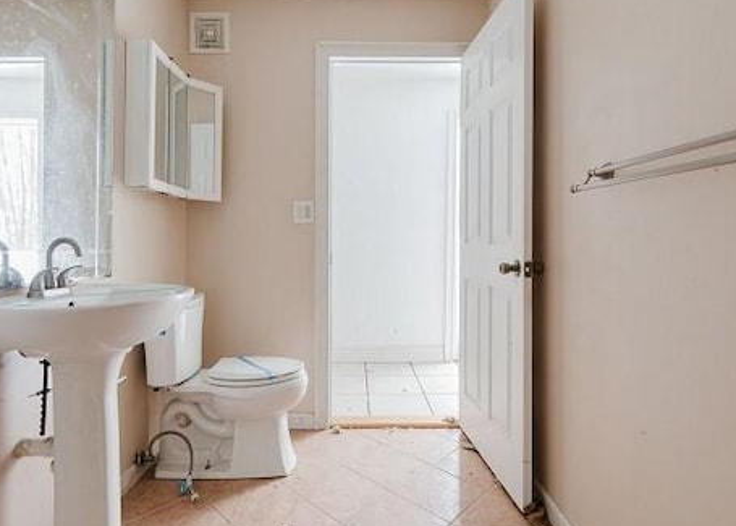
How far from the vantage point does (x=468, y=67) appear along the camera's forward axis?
221 cm

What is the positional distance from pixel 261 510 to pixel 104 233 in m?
1.15

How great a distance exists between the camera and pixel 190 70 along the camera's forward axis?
2.29 metres

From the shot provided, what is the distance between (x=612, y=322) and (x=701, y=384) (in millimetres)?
327

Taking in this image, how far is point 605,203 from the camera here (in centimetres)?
133

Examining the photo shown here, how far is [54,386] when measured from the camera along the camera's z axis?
1.13 m

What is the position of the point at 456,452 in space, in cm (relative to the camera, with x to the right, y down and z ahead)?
(40, 87, 221)

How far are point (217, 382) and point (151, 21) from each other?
5.14ft

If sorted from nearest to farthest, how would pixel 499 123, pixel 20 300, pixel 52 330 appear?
pixel 52 330
pixel 20 300
pixel 499 123

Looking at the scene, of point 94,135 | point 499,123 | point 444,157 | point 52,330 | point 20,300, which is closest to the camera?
point 52,330

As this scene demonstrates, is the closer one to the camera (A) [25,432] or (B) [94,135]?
(A) [25,432]

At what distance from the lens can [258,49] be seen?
7.55 ft

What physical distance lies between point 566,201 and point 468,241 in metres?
0.72

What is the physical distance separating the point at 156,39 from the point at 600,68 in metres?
1.77

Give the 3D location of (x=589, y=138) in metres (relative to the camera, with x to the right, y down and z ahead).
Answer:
(0.65, -0.37, 1.41)

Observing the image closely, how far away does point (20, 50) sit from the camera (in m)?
1.18

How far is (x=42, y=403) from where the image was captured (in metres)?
1.26

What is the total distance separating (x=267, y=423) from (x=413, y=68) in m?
2.57

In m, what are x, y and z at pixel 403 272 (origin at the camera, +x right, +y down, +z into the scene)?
(0.26, 0.07, 3.60)

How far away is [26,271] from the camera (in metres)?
1.23

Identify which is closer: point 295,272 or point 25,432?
point 25,432

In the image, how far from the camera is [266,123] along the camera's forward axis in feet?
7.66

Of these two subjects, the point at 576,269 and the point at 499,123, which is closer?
the point at 576,269
